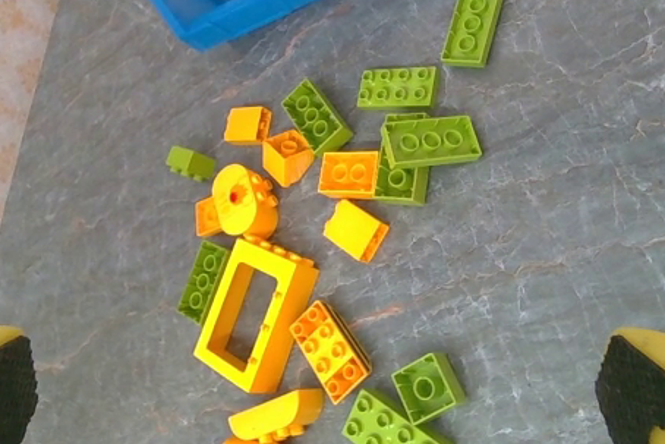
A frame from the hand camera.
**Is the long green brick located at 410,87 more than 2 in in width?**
No.

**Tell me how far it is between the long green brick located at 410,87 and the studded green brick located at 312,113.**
Just about 3.4 in.

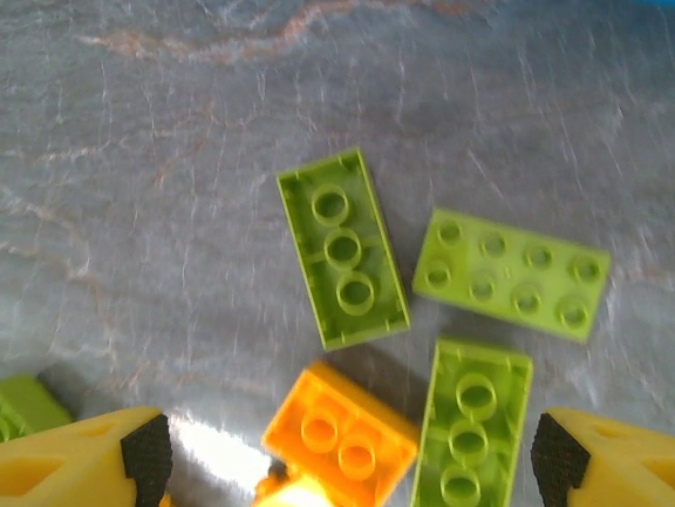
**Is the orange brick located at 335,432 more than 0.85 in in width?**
Yes.

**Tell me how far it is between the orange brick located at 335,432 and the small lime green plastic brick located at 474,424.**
Just about 1.9 in.

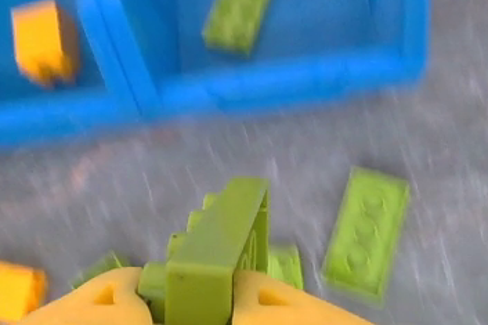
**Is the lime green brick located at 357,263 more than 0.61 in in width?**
Yes.

